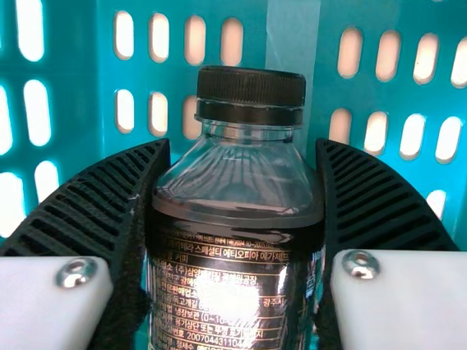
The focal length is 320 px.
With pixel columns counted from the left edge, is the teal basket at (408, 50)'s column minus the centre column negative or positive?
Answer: Positive.
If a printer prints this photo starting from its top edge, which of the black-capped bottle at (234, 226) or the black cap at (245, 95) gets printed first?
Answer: The black cap.
